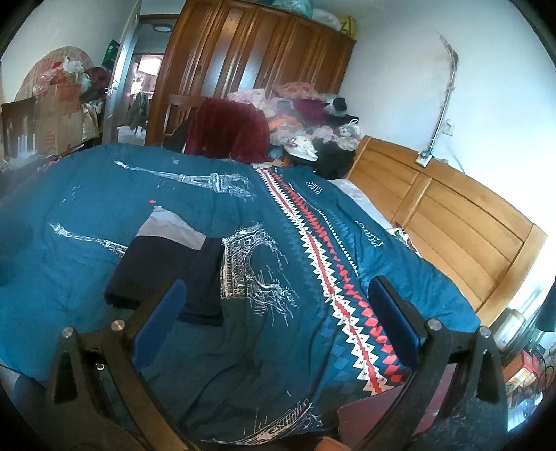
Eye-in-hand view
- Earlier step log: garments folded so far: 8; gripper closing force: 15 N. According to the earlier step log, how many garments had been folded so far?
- The log recorded that 8 garments had been folded so far.
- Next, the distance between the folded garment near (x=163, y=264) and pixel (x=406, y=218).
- approx. 1.131 m
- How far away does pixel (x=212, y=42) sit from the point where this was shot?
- approx. 1.595 m
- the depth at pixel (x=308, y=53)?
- approx. 1.814 m
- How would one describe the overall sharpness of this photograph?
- Generally sharp and clear
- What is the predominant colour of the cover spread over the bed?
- The cover is predominantly dark teal blue.
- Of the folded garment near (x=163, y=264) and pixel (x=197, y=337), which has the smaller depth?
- pixel (x=197, y=337)
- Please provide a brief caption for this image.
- A robotic gripper's view of a bedroom
